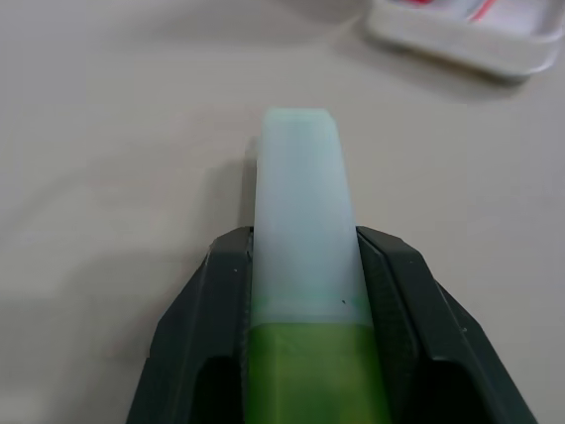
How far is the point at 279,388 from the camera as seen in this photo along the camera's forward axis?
71mm

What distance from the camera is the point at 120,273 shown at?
109 mm

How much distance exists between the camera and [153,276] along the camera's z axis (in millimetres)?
108

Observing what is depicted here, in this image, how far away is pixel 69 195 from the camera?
4.96 inches

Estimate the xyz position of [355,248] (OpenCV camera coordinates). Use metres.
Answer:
(0.017, 0.009, 0.093)

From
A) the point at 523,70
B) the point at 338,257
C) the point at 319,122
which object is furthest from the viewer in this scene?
the point at 523,70

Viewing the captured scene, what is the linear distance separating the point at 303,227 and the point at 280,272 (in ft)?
0.05

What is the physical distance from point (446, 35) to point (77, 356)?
0.658 ft

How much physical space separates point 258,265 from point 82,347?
50 millimetres

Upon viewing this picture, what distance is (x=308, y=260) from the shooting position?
0.09m

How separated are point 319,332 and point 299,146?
0.214ft

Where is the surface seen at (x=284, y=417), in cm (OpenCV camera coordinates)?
(0.0, 3.6, 6.8)

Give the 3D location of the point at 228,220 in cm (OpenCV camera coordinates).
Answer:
(-1.6, 0.3, 11.9)

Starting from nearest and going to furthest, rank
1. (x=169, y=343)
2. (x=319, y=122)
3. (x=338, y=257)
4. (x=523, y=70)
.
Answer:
(x=169, y=343) → (x=338, y=257) → (x=319, y=122) → (x=523, y=70)

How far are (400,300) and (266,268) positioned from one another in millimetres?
32

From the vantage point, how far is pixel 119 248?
0.12 meters

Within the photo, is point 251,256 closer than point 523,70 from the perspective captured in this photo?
Yes

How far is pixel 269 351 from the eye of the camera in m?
0.08

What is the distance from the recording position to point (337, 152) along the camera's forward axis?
12.3 cm

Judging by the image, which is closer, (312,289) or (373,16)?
(312,289)

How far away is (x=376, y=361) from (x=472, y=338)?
19mm

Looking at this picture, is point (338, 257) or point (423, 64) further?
point (423, 64)

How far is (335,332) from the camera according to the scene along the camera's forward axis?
7.7 cm
